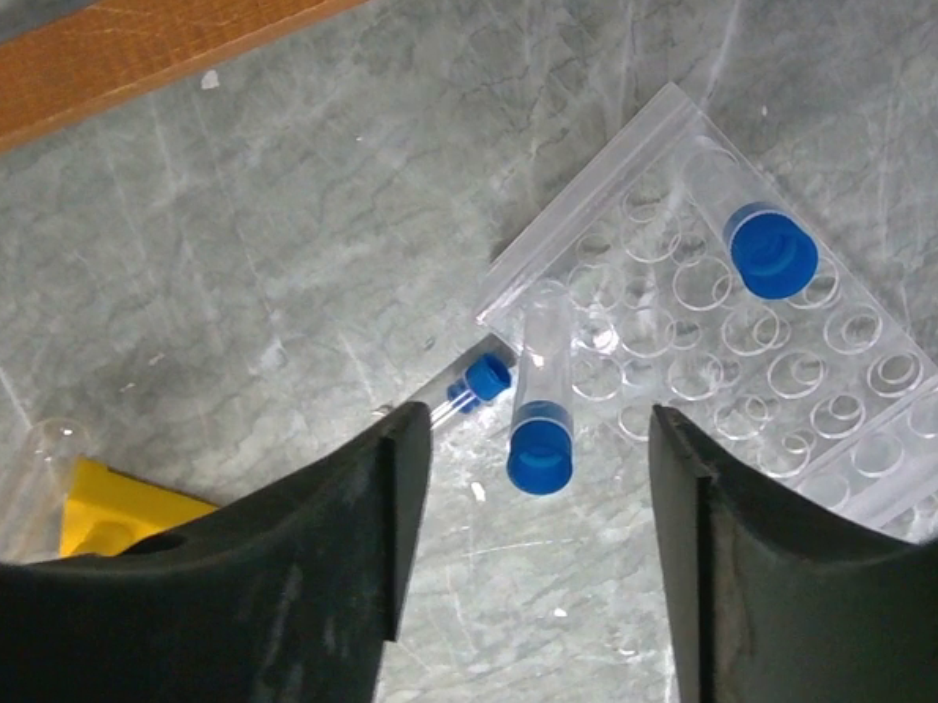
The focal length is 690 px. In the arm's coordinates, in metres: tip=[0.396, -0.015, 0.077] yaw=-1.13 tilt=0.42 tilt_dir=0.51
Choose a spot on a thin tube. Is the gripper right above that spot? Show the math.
Thin tube: at (476, 382)
Going straight down, the gripper lands at: (539, 420)
Gap right in the image: about -0.025 m
Gap up in the image: about -0.024 m (as if seen from straight overhead; perspective puts the point's pixel above the landing spot)
Image right, in the arm's axes = (cos(yaw), sin(yaw)) = (cos(-1.13), sin(-1.13)) = (0.427, -0.904)
Image up, in the arm's axes = (-sin(yaw), cos(yaw)) = (0.904, 0.427)
Move = gap right * image right + gap up * image up = -0.025 * (0.427, -0.904) + (-0.024) * (0.904, 0.427) = (-0.032, 0.012) m
Goal = tip + move = (0.396, -0.015) + (-0.032, 0.012) = (0.364, -0.003) m
Distance to move = sqrt((-0.032)^2 + 0.012^2) = 0.034 m
Lined up (within 0.02 m)? 0.034 >= 0.02, so no
